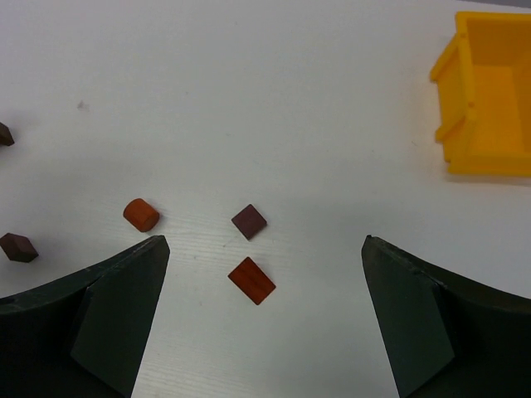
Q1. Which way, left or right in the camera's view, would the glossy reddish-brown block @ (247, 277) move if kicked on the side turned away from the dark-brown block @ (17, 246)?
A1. left

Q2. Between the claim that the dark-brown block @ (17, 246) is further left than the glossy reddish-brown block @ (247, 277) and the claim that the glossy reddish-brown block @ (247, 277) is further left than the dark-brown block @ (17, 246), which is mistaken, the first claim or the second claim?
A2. the second claim

